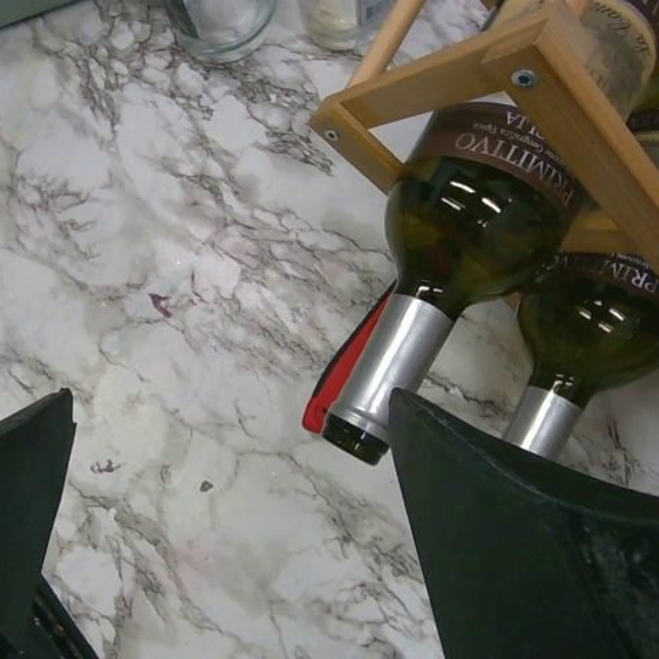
The black cap near <338, 431> is positioned to the gripper's right.
Straight-line range from the fingertips to the wine bottle near <482, 206>: 5.1in.
Compared with the jaws, the wooden wine rack near <525, 58> is off to the right.
Along the gripper's pointing direction, the black cap near <338, 431> lies ahead of the fingertips by 1.2in.
Along where the gripper points, the separation between its tips and the wooden wine rack near <525, 58> is 3.2in.
